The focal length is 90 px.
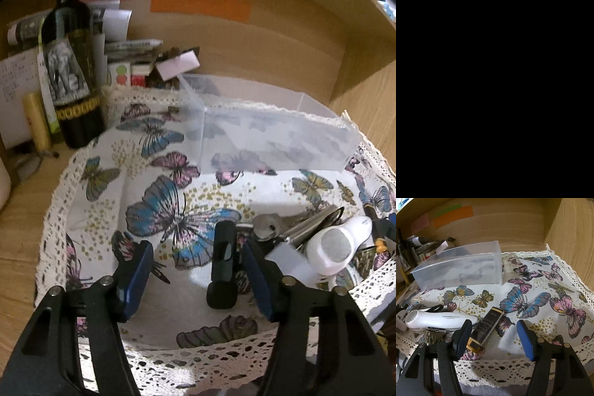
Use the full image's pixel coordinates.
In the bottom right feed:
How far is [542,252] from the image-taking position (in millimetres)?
323

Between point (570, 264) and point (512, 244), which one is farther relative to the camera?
point (512, 244)

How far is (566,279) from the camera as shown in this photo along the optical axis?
213 millimetres

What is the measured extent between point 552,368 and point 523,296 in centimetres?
13.9

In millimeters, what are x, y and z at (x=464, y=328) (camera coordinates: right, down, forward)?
(-32, 33, 92)

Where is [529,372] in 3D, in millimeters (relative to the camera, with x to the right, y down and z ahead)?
(42, 88, 79)

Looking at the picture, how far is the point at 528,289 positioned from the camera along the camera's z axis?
195 mm

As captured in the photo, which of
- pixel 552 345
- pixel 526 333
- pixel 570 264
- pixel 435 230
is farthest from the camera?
pixel 435 230

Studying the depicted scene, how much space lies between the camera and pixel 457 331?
0.085 metres

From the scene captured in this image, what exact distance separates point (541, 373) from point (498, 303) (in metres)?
0.139

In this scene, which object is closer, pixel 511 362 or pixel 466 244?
pixel 511 362

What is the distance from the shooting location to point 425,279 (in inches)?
7.96

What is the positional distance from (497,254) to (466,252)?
206mm

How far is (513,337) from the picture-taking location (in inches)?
4.69

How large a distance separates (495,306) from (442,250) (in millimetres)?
362

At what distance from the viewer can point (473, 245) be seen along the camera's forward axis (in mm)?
289

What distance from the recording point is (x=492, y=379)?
7.6 centimetres
